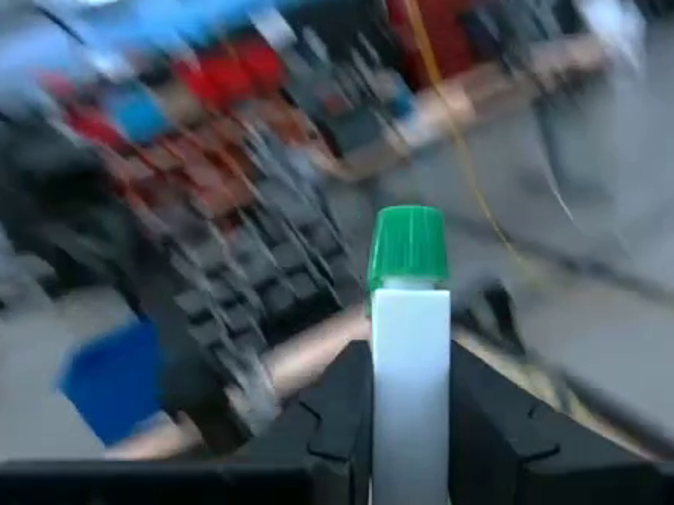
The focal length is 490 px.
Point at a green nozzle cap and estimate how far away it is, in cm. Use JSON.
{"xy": [410, 249], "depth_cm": 9.3}
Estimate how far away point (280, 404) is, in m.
0.679
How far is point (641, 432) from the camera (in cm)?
44.4
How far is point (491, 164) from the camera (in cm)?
388.3
